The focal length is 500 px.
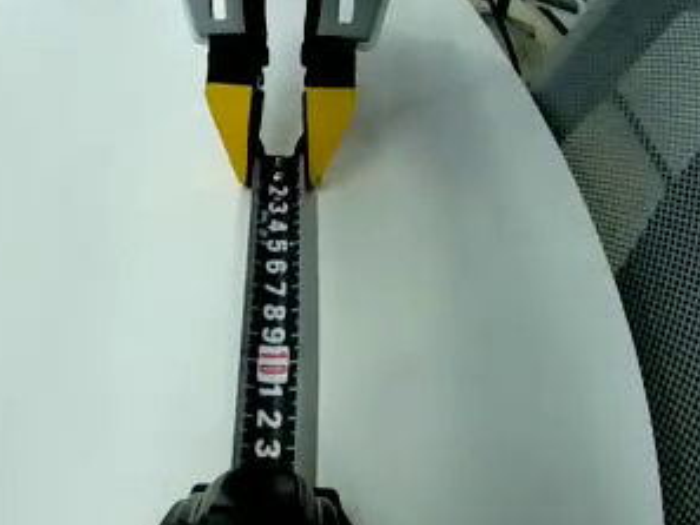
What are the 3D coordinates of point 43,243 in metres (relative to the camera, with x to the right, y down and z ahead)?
(-0.139, -0.014, 0.200)

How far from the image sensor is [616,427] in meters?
0.18

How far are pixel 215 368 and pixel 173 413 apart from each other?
2.3cm

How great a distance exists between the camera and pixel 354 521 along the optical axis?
0.488 feet

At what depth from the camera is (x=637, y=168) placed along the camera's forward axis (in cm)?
25.9

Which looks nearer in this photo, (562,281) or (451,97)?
(562,281)

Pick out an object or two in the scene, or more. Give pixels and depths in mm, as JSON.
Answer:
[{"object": "blade", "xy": [272, 321], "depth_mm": 185}]

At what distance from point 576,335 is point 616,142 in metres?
0.14

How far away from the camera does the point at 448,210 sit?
0.780ft

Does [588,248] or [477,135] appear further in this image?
[477,135]

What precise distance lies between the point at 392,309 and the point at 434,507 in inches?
3.10

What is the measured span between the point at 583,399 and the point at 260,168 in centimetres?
17.5

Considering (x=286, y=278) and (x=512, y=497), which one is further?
(x=286, y=278)

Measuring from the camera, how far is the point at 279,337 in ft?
0.59

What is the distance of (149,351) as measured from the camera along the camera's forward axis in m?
0.17

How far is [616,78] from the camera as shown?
0.894 ft

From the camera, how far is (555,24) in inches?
65.76

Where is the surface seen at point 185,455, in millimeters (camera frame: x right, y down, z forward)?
(-55, 65, 152)
